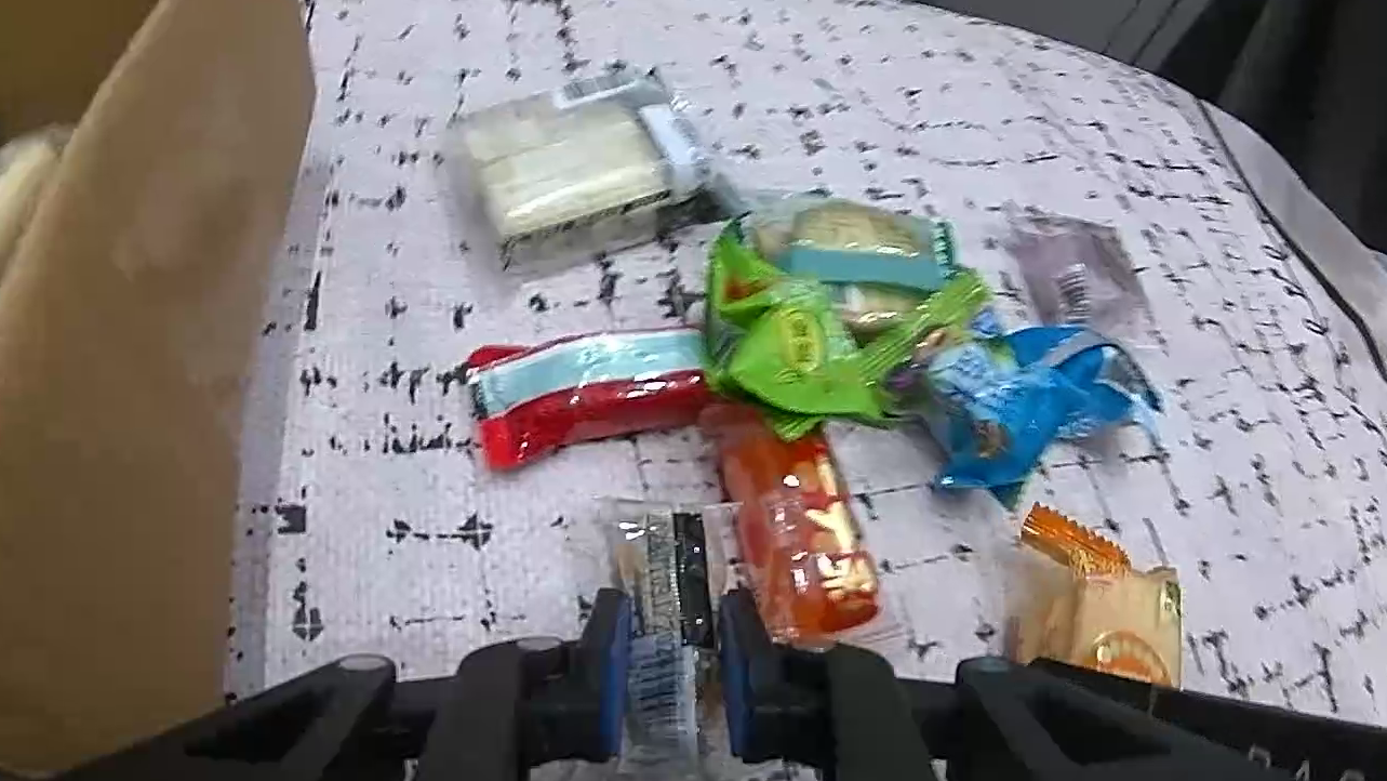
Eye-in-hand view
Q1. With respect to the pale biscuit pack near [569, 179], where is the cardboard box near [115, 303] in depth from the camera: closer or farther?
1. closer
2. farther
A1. 1

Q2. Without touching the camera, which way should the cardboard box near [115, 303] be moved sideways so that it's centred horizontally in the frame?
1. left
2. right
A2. 2

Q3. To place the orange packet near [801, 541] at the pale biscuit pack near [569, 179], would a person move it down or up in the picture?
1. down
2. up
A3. 2

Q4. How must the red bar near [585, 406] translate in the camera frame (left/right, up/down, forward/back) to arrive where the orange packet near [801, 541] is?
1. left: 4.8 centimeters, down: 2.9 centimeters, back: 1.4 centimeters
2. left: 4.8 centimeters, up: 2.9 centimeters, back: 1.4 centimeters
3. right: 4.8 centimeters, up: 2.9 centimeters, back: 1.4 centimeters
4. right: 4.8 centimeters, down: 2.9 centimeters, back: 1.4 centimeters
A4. 4

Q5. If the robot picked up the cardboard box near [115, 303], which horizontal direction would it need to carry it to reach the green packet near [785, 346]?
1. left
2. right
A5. 2

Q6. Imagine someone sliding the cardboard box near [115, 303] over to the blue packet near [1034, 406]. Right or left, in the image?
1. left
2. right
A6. 2

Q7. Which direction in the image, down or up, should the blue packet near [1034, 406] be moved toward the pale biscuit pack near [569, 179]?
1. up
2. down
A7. 1

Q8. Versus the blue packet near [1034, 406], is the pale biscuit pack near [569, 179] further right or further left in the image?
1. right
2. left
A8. 2

